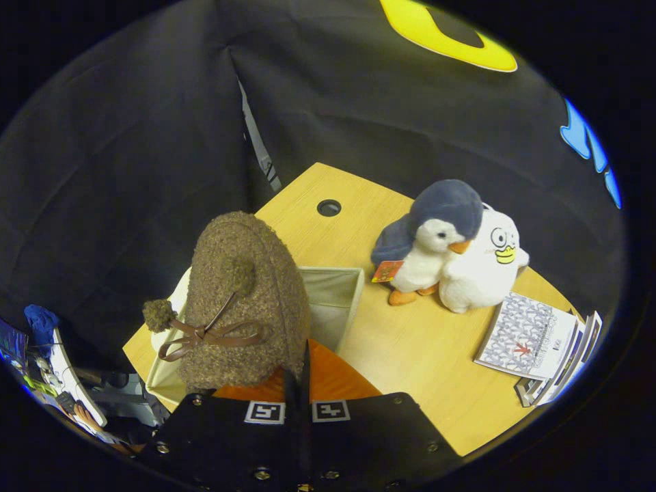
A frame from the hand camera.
Estimate the distance from the camera to the surface at x=452, y=174. (Unit: cm)
46.2 cm

How far from the camera would you say the surface at x=447, y=395 is? (Unit: cm)
26.4 cm

How far apart, point to point, are the surface at x=212, y=347 and the surface at x=424, y=343? (Unit: cm)
35.8 cm

